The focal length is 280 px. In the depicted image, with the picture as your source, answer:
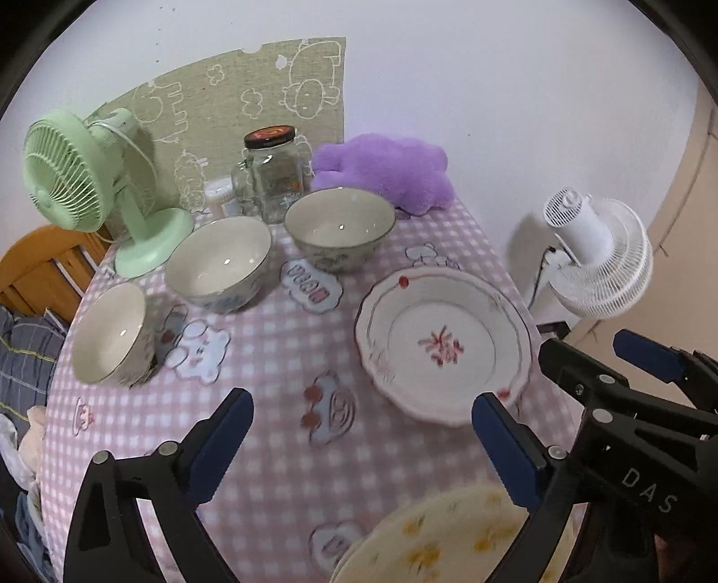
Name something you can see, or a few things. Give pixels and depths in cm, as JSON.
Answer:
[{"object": "blurred yellow-flowered plate", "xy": [444, 538], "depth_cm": 13.8}]

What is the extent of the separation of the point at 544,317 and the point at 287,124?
1172 millimetres

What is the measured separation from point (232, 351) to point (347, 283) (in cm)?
15.2

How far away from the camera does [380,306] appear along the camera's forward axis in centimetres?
27.1

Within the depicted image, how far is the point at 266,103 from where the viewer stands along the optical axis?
0.323m

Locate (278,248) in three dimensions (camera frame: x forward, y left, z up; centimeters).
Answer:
(36.1, 11.5, 9.0)

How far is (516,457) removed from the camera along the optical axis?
0.068 metres

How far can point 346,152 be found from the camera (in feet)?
1.230

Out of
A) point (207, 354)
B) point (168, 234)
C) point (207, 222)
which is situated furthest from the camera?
point (207, 222)

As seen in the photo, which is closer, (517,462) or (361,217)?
(517,462)

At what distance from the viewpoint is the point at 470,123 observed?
0.383 m

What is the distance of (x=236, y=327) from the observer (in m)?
0.284

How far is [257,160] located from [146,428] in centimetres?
35.3

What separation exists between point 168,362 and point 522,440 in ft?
1.069

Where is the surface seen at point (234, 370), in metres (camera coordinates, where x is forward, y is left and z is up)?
(0.253, 0.128, -0.058)

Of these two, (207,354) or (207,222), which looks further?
(207,222)

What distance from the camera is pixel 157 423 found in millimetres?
210

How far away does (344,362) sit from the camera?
26.3cm
